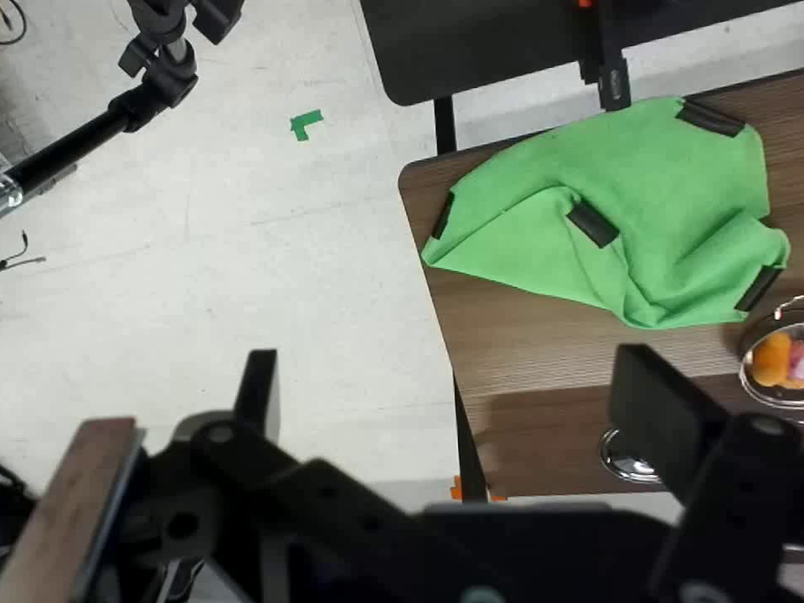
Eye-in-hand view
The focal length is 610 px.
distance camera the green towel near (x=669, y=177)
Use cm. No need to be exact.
It's about 52 cm away.
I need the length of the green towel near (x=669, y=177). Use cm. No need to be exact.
Estimated 27 cm.
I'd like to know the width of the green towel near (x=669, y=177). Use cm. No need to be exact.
Approximately 19 cm.
